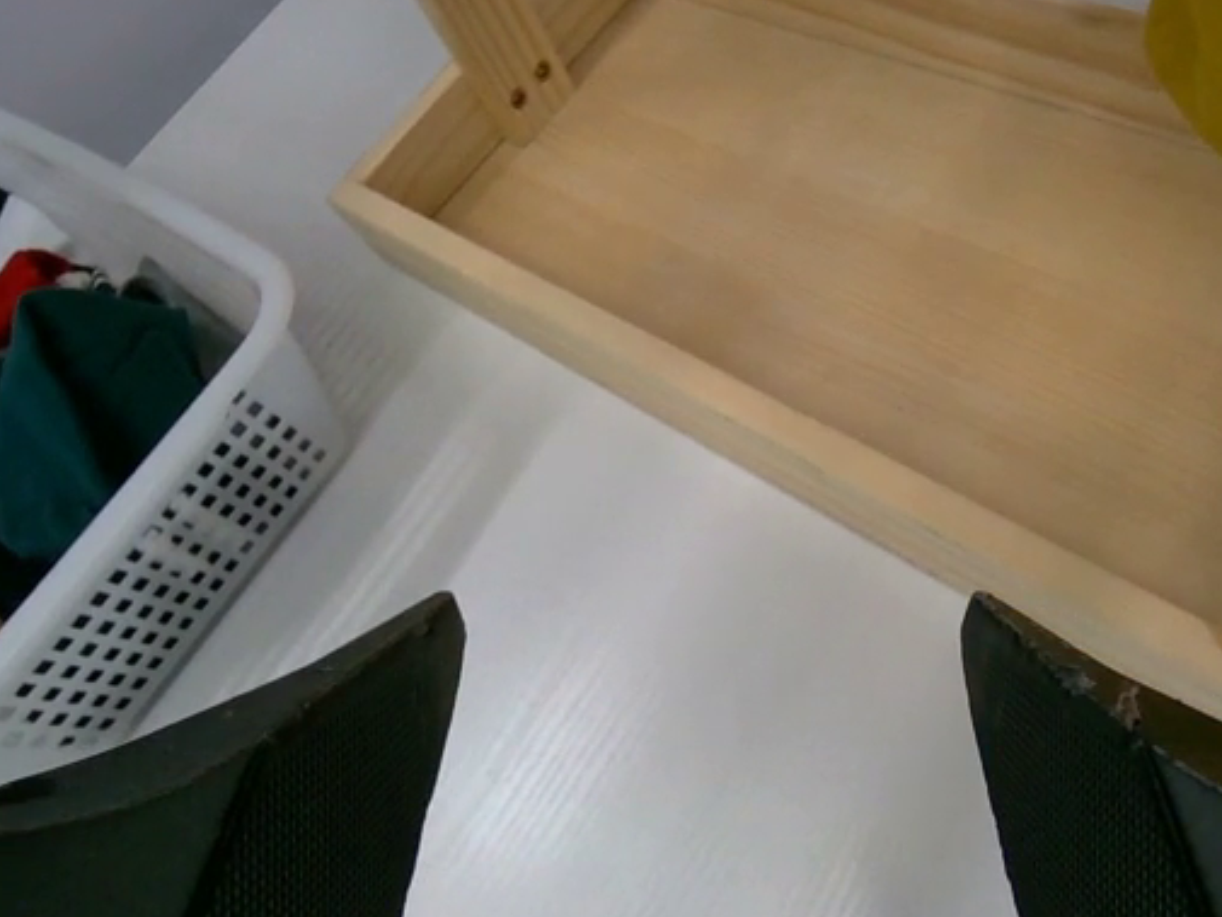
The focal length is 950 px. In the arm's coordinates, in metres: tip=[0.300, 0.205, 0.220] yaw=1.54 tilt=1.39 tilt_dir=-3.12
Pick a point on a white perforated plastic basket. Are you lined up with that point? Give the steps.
White perforated plastic basket: at (189, 511)
Where the gripper would land, going straight down: (878, 827)
Error right in the image ≈ -0.263 m
Error up in the image ≈ 0.121 m
Image right, in the arm's axes = (cos(yaw), sin(yaw)) = (cos(1.54), sin(1.54)) = (0.031, 1.000)
Image up, in the arm's axes = (-sin(yaw), cos(yaw)) = (-1.000, 0.031)
Move = error right · image right + error up · image up = -0.263 · (0.031, 1.000) + 0.121 · (-1.000, 0.031) = (-0.129, -0.259) m
Target = tip + move = (0.300, 0.205) + (-0.129, -0.259) = (0.171, -0.054) m
Length of the move = √((-0.129)² + (-0.259)²) = 0.289 m
Lined up (within 0.02 m)? 0.289 ≥ 0.02, so no
